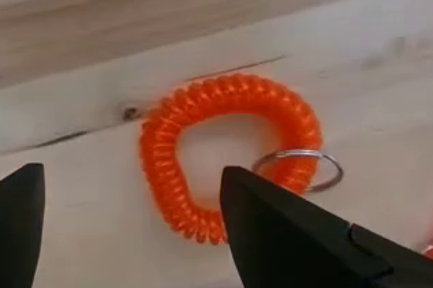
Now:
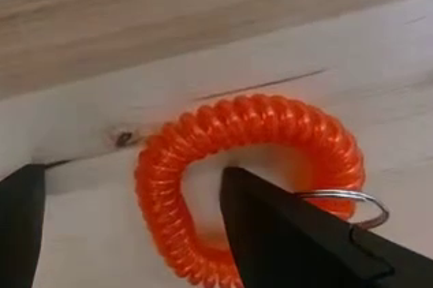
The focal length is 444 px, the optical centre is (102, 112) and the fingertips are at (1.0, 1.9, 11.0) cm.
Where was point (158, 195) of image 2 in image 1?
[158, 157]
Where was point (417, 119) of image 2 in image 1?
[361, 95]
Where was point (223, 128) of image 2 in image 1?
[209, 101]
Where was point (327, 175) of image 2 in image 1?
[292, 138]
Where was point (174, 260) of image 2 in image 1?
[170, 215]
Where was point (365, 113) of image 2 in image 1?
[319, 89]
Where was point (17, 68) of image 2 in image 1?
[46, 54]
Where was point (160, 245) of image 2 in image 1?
[159, 202]
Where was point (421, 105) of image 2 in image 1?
[363, 84]
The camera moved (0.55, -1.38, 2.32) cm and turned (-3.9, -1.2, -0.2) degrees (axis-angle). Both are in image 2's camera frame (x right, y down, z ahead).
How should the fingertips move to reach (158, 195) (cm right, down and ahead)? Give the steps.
Same point in image 1: (158, 157)
Lens distortion: small
Corrected for the turn = (158, 157) rotated by (3.9, 1.2, 0.2) degrees = (167, 127)
Disparity in y = 127 − 195 = -68 px
Pixels from centre = 127 − 112 = 15 px
Depth = (focal length × move down − pixels from centre × move ahead) / disparity = (444 × (-1.38) − 15 × 2.32) / (-68) = (-612.72 − 34.8) / (-68) = -647.52 / (-68) = 9.5 cm
Right of the camera = (x − centre x) × depth / focal length = (158 − 102) × 9.5 / 444 = 1.2 cm
Down from the camera = (y − centre y) × depth / focal length = (195 − 112) × 9.5 / 444 = 1.8 cm
From the fingertips = (right, down, depth) − fingertips = (1.2, 1.8, 9.5) − (1.0, 1.9, 11.0) = (0.2, -0.1, -1.5) cm
Is that point where the fingertips would close? yes
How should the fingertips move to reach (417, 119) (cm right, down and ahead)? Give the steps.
Same point in image 1: (361, 95)
Lens distortion: small
Corrected for the turn = (361, 95) rotated by (3.9, 1.2, 0.2) degrees = (375, 65)
Disparity in y = 65 − 119 = -54 px
Pixels from centre = 65 − 112 = -47 px
Depth = (focal length × move down − pixels from centre × move ahead) / disparity = (444 × (-1.38) − (-47) × 2.32) / (-54) = (-612.72 − (-109.04)) / (-54) = -503.68 / (-54) = 9.3 cm
Right of the camera = (x − centre x) × depth / focal length = (417 − 102) × 9.3 / 444 = 6.6 cm
Down from the camera = (y − centre y) × depth / focal length = (119 − 112) × 9.3 / 444 = 0.1 cm
From the fingertips = (right, down, depth) − fingertips = (6.6, 0.1, 9.3) − (1.0, 1.9, 11.0) = (5.6, -1.8, -1.7) cm
Is that point where the fingertips would close? no
